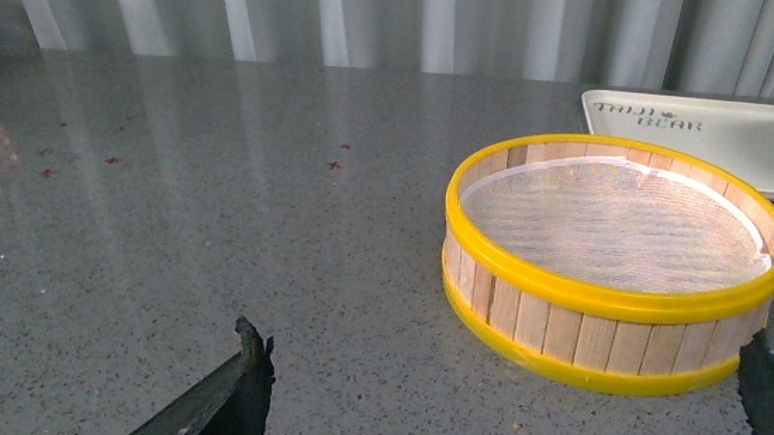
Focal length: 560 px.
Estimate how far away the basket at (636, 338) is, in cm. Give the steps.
Actual size: about 18.2 cm
Edge pixels: (447, 232), (771, 297)
Apparent size = sqrt((771 - 447)^2 + (297 - 232)^2) = 330 px
Depth = focal length * actual size / apparent size = 560 * 18.2 / 330 = 30.9 cm
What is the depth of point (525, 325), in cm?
31.1
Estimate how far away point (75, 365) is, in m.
0.308
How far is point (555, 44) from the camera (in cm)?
77.1
